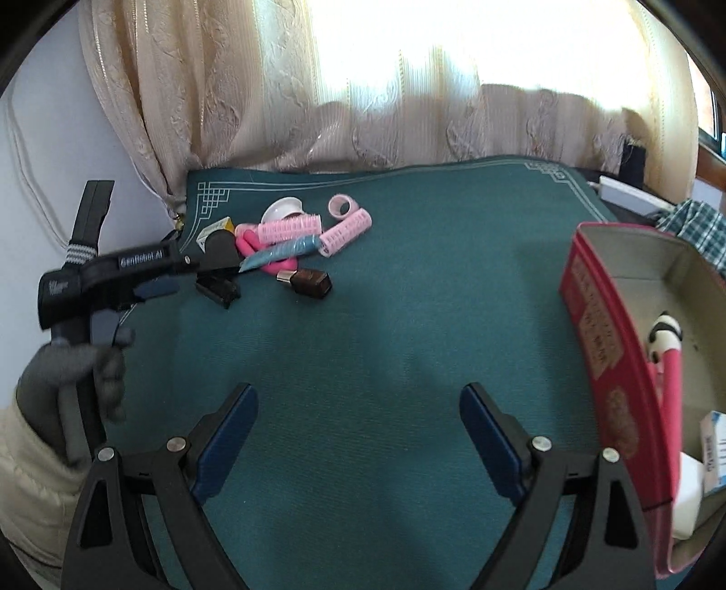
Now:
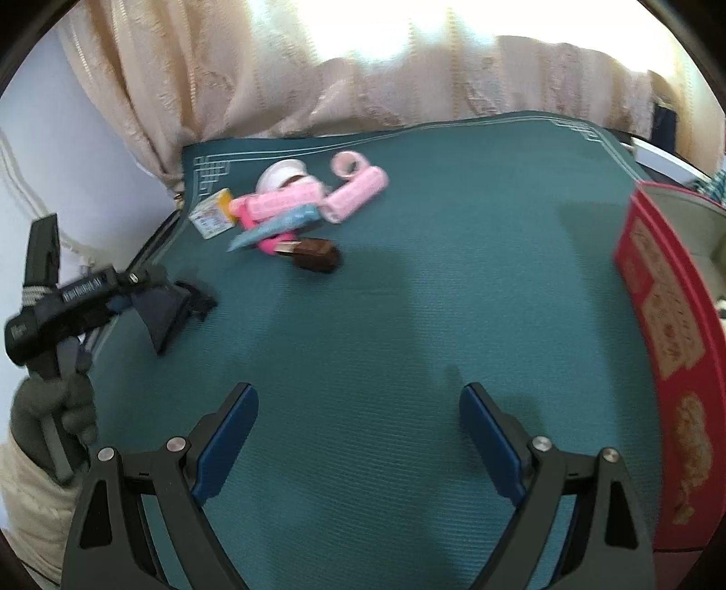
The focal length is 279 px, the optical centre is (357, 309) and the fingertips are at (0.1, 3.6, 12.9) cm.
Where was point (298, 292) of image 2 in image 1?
[294, 313]
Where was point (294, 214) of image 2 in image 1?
[300, 241]
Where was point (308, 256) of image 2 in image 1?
[303, 282]
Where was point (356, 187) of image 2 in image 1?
[345, 226]
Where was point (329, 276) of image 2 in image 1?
[320, 301]
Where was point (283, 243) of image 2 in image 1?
[283, 271]
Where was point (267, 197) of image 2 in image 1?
[274, 224]
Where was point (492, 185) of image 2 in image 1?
[463, 227]
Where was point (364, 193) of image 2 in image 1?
[351, 232]
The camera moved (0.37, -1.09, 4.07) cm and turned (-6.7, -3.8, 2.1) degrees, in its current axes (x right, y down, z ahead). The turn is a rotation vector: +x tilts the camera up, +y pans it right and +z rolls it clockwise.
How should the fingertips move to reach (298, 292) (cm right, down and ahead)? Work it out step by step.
In image 1: (294, 313)
Lens distortion: too large to triangulate
Depth ≈ 20.8 cm
Right of the camera = (x - centre x) * depth / focal length = (298 - 357) * 20.8 / 279 = -4.4 cm
Down from the camera = (y - centre y) * depth / focal length = (292 - 309) * 20.8 / 279 = -1.3 cm
From the fingertips = (right, down, depth) - fingertips = (-4.4, -1.3, 20.8) - (0.1, 3.6, 12.9) = (-4.5, -4.9, 7.9) cm
Between the fingers? no
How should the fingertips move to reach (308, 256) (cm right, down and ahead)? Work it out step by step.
In image 1: (303, 282)
Lens distortion: small
With the camera's turn undone = (303, 282) rotated by (6.7, 3.8, -2.1) degrees = (320, 251)
Disparity in x = 320 - 308 = 12 px
Pixels from centre = 320 - 357 = -37 px
Depth = (focal length * move right - pixels from centre * move ahead) / disparity = (279 * 0.37 - (-37) * 4.07) / 12 = (103.23 - (-150.59)) / 12 = 253.82 / 12 = 21.2 cm
Right of the camera ≈ -3.8 cm
Down from the camera ≈ -4.2 cm
From the fingertips = (right, down, depth) - fingertips = (-3.8, -4.2, 21.2) - (0.1, 3.6, 12.9) = (-3.9, -7.8, 8.3) cm
Between the fingers? no
